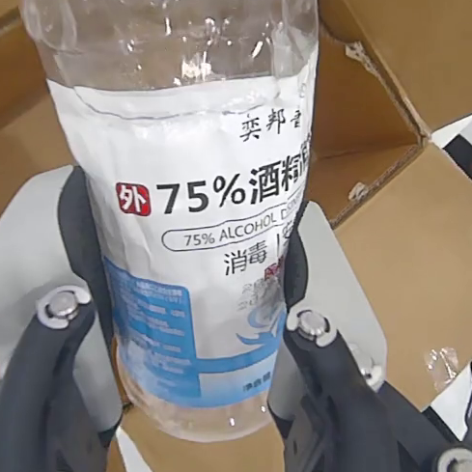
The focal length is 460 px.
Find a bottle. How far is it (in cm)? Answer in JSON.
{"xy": [170, 13], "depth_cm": 8.3}
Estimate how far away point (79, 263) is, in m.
0.10
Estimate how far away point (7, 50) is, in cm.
29.6
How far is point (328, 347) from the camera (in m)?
0.09
